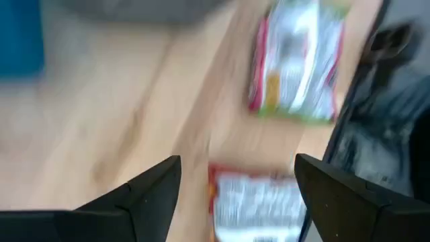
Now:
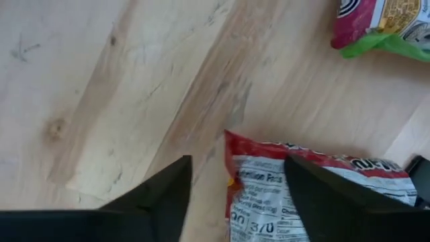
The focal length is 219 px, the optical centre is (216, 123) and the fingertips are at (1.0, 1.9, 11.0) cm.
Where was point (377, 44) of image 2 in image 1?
[268, 113]
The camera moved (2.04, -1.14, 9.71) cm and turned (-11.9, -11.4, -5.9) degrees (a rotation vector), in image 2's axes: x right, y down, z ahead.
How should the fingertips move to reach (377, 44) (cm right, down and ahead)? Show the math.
In image 1: (268, 113)
Lens distortion: small
With the camera's turn undone = (268, 113) rotated by (11.9, 11.4, 5.9) degrees = (323, 72)
Parallax in x = 323 - 377 = -54 px
Pixels from centre = 323 - 216 = 107 px
Depth = (focal length × move right - pixels from centre × move ahead) / parallax = (219 × 2.04 - 107 × 9.71) / (-54) = (446.76 - 1038.97) / (-54) = -592.21 / (-54) = 11.0 cm
Right of the camera = (x - centre x) × depth / focal length = (377 - 216) × 11.0 / 219 = 8.1 cm
Down from the camera = (y - centre y) × depth / focal length = (44 - 123) × 11.0 / 219 = -4.0 cm
From the fingertips = (right, down, depth) - fingertips = (8.1, -4.0, 11.0) - (1.0, 1.9, 11.0) = (7.1, -5.9, 0.0) cm
Between the fingers? no
